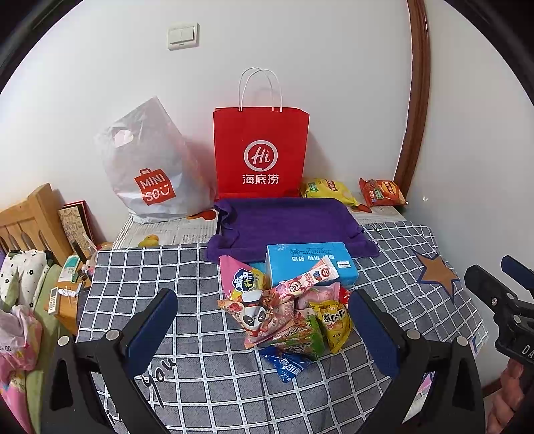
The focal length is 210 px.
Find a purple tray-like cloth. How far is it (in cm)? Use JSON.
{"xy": [251, 223], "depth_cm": 51.7}
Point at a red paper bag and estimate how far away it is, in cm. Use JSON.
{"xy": [260, 144], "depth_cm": 46.8}
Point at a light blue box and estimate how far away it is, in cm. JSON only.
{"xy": [286, 261], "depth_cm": 34.1}
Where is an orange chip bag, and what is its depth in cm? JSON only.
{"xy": [379, 192], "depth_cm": 63.3}
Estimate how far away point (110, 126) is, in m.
0.30
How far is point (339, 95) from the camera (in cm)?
50.7
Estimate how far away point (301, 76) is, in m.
0.46
